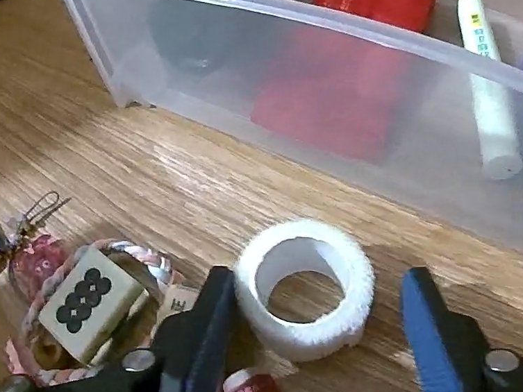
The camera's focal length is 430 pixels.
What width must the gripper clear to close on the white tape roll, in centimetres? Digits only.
3.7

